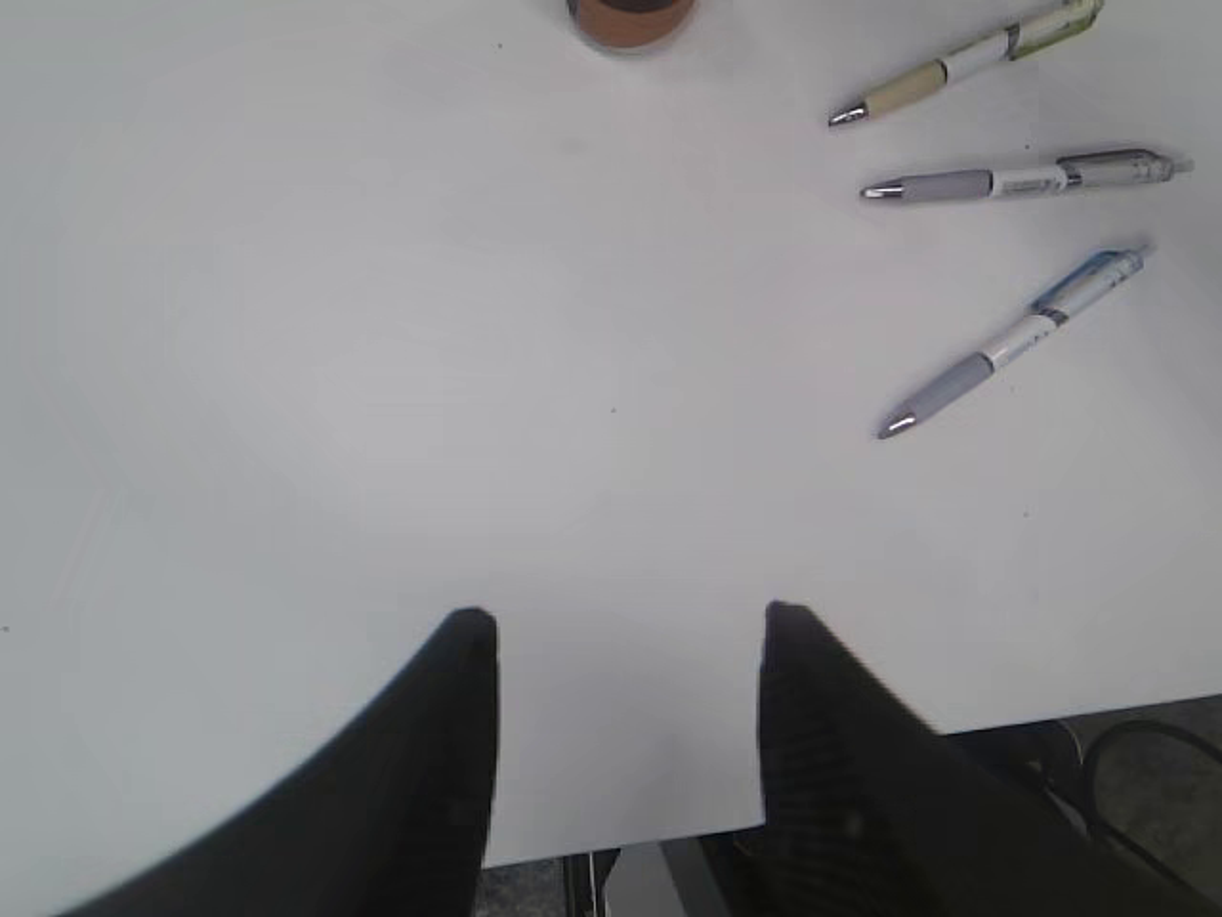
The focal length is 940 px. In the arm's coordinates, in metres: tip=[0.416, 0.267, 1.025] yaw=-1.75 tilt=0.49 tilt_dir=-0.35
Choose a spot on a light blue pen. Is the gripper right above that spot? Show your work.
Light blue pen: at (1110, 268)
Going straight down, the gripper lands at: (562, 578)
Gap right in the image ≈ 0.232 m
Gap up in the image ≈ 0.132 m
Image right, in the arm's axes = (cos(yaw), sin(yaw)) = (cos(-1.75), sin(-1.75)) = (-0.178, -0.984)
Image up, in the arm's axes = (-sin(yaw), cos(yaw)) = (0.984, -0.178)
Move = gap right × image right + gap up × image up = 0.232 × (-0.178, -0.984) + 0.132 × (0.984, -0.178) = (0.089, -0.252) m
New position = tip + move = (0.416, 0.267) + (0.089, -0.252) = (0.505, 0.015) m
Length of the move = √(0.089² + (-0.252)²) = 0.267 m
Lined up (within 0.02 m)? 0.267 ≥ 0.02, so no
